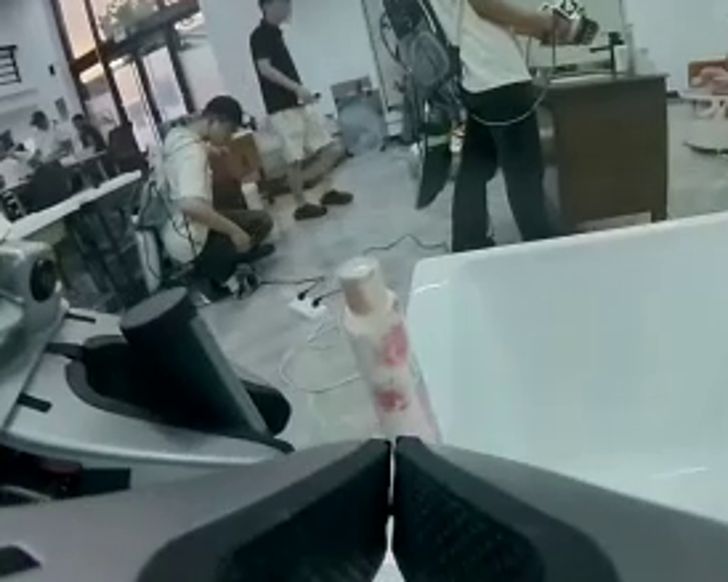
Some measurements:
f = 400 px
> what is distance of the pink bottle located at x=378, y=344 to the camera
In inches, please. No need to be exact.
About 11 in
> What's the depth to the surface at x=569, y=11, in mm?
About 1071 mm
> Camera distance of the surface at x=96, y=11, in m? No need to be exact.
About 5.51 m
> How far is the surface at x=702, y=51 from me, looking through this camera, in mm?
About 3524 mm
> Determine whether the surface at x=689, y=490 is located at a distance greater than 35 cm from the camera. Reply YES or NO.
YES
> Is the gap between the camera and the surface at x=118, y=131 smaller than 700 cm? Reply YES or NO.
YES
